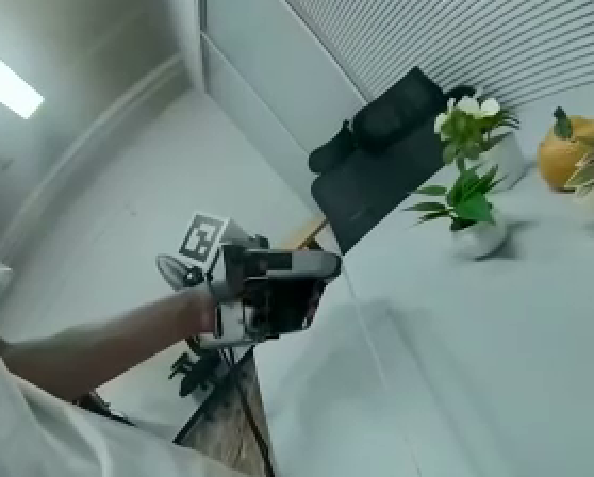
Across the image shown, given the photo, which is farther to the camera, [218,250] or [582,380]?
[218,250]

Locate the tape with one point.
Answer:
(384, 384)

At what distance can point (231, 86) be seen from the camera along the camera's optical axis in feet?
9.71

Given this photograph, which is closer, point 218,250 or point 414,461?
point 414,461

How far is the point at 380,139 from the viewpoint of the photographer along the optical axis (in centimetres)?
119.0

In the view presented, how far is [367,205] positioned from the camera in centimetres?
126.4

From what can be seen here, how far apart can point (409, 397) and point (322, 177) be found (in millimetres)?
1653

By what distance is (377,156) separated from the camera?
123.9cm

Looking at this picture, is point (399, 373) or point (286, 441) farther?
point (286, 441)

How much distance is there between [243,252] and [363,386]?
202 mm

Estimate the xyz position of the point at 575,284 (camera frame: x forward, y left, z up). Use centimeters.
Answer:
(18.3, -20.4, -2.0)

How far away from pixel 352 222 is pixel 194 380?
10.269ft

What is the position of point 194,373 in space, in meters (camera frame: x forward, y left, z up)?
(3.576, 1.219, -1.414)

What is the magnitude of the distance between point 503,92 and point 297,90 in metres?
1.39

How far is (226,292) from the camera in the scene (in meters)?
0.38

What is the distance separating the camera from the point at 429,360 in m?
0.25

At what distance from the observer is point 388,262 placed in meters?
0.53

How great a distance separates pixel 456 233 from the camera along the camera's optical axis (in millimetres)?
319
